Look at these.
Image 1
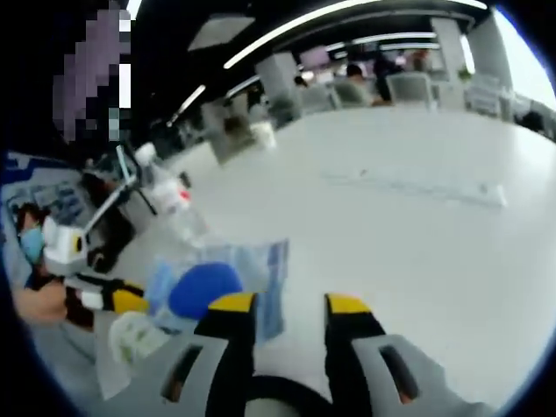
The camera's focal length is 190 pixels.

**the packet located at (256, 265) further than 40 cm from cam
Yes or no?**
no

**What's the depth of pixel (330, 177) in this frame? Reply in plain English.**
That's 30.0 cm.

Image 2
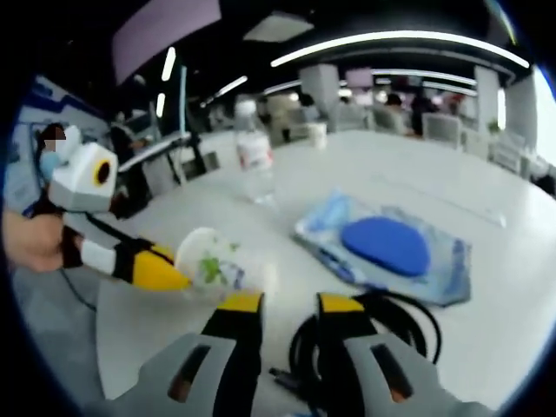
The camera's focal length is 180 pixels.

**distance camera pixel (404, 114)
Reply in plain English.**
168.2 cm or so.

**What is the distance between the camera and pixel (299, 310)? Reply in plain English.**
The depth is 14.8 cm.

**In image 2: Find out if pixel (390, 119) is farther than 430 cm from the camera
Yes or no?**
no

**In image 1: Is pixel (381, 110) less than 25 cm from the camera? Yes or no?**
no

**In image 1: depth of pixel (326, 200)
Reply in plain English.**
25.5 cm from the camera.

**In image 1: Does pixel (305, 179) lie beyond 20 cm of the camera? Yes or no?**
yes

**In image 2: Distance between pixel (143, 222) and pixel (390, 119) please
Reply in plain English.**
approx 239.7 cm

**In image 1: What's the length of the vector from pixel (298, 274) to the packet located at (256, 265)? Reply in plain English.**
Just about 4.4 cm.

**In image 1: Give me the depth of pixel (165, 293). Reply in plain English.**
I'd estimate 20.2 cm.

